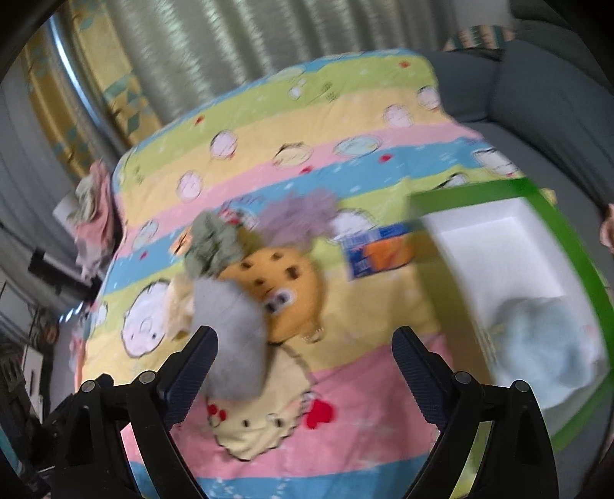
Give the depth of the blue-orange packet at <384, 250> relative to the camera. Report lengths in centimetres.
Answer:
23.3
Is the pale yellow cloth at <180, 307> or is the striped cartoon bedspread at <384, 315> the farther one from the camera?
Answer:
pale yellow cloth
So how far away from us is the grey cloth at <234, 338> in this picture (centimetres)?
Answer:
20.2
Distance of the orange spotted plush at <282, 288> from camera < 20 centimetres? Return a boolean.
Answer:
False
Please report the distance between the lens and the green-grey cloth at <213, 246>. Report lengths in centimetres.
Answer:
27.7
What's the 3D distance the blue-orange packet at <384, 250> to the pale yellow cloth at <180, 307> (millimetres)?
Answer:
266
